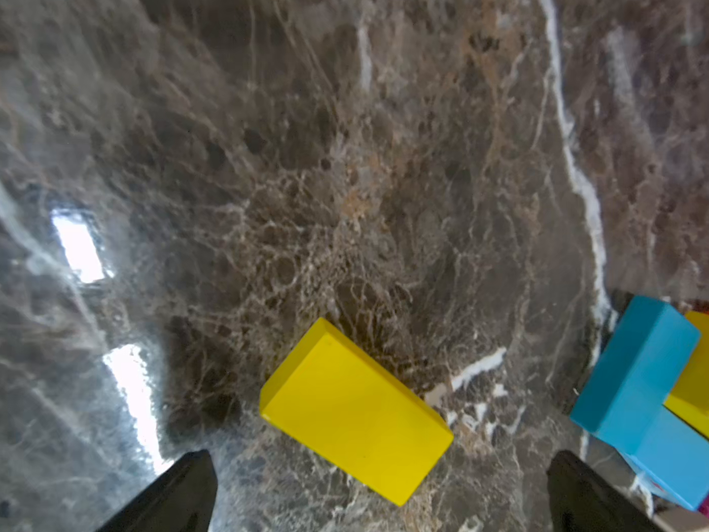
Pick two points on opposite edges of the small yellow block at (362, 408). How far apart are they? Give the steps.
Real size ≈ 3.1 cm
Opposite edges: (324, 456), (390, 374)
Size in pixels = √((390 − 324)² + (456 − 374)²) = 105 px
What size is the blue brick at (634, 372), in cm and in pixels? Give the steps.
Real size ≈ 5.9 cm
Opposite edges: (598, 437), (673, 307)
Size in pixels = √((673 − 598)² + (437 − 307)²) = 150 px
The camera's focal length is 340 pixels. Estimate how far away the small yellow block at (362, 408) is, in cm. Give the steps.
Distance from the camera = focal length × real size ÷ size in pixels = 340 × 3.1 ÷ 105 = 10.0 cm
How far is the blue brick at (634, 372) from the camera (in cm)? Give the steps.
Distance from the camera = focal length × real size ÷ size in pixels = 340 × 5.9 ÷ 150 = 13.4 cm
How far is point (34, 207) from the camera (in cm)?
8.6
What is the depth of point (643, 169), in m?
0.142
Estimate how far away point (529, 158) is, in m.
0.125
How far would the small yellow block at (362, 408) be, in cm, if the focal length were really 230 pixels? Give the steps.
Distance from the camera = focal length × real size ÷ size in pixels = 230 × 3.1 ÷ 105 = 6.8 cm
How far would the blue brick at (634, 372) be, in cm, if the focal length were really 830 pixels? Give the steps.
Distance from the camera = focal length × real size ÷ size in pixels = 830 × 5.9 ÷ 150 = 32.6 cm
